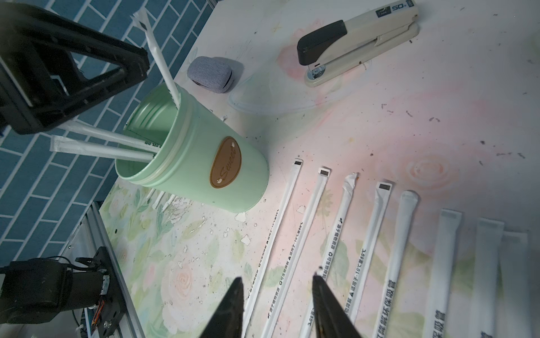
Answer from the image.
On which side of the grey pouch, left or right as the camera sees it, should a brace go so it doesn't tip when the gripper pushes it sideways?
Answer: left
If you numbered the stapler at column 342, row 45 and the grey pouch from left to right, which would get number 1: the grey pouch or the stapler?
Answer: the grey pouch
If the right side of the image is trimmed away right up to the gripper, is the stapler removed?
Answer: yes
